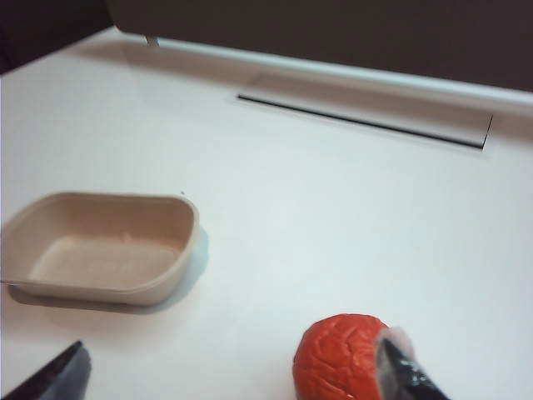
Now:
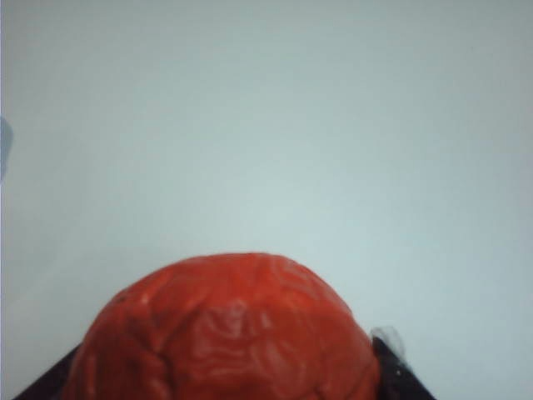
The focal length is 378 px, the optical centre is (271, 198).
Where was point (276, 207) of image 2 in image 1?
[360, 297]
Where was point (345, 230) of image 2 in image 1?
[399, 314]
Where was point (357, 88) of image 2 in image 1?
[406, 230]
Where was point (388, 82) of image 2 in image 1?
[424, 228]
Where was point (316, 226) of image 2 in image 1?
[383, 310]
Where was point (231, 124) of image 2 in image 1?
[332, 245]
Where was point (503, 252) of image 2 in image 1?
[484, 334]
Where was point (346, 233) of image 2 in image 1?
[399, 316]
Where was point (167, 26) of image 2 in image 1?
[289, 176]
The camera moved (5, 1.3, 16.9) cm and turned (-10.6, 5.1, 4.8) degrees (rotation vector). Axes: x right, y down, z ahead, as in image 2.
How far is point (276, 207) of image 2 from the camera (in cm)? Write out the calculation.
In image 1: (360, 297)
Lens distortion: small
Corrected for the turn = (360, 297) rotated by (10.6, -5.1, -4.8) degrees = (328, 218)
Parallax in x = 328 − 276 = 52 px
Pixels from centre = 328 − 271 = 57 px
Depth = (focal length × move right − pixels from centre × move ahead) ÷ parallax = (378 × 5 − 57 × 16.9) ÷ 52 = (1890 − 963.3) ÷ 52 = 926.7 ÷ 52 = 17.8 cm
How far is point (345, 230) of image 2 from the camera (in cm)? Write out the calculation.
In image 1: (399, 314)
Lens distortion: small
Corrected for the turn = (399, 314) rotated by (10.6, -5.1, -4.8) degrees = (364, 230)
Parallax in x = 364 − 345 = 19 px
Pixels from centre = 364 − 271 = 93 px
Depth = (focal length × move right − pixels from centre × move ahead) ÷ parallax = (378 × 5 − 93 × 16.9) ÷ 19 = (1890 − 1571.7) ÷ 19 = 318.3 ÷ 19 = 16.8 cm
